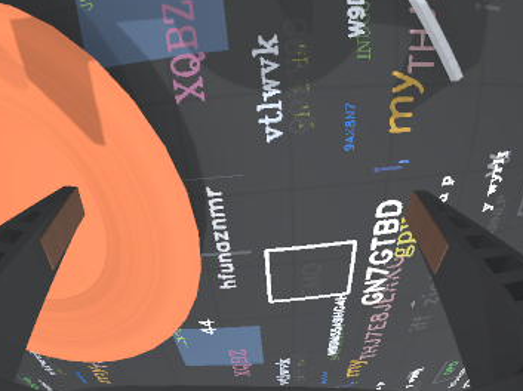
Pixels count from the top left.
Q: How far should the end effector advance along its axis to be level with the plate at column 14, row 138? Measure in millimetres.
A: Approximately 32 millimetres
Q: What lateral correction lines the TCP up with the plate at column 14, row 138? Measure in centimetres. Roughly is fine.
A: Left by 10 centimetres
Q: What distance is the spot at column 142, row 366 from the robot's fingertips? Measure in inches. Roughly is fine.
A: Approximately 7 inches
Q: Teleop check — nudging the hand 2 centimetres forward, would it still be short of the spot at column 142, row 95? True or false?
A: True
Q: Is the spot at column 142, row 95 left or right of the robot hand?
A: Left
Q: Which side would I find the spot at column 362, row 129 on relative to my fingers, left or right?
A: Right
